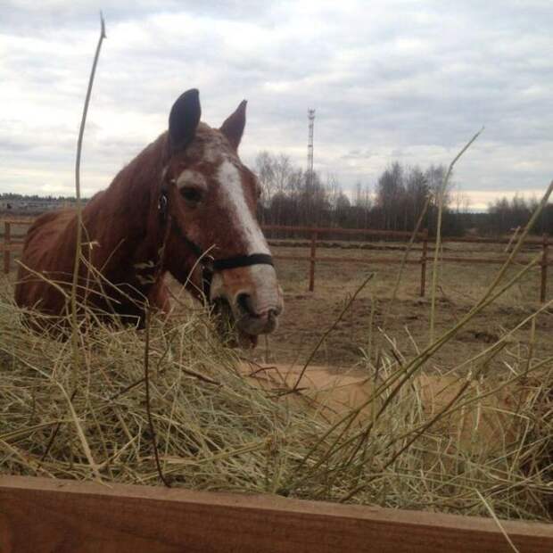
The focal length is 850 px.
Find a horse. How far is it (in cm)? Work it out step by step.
Position in the image: (162, 233)
Edge pixels: (15, 289), (259, 195)
Span in the image = sqrt((259 - 15)^2 + (289 - 195)^2) = 261 px
Actual span: about 85.0 cm
Distance from the camera = focal length * actual span / span in the image = 850 * 85.0 / 261 = 276.8 cm
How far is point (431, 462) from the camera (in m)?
1.793
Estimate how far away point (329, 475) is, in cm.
158.6
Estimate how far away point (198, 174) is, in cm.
269.0
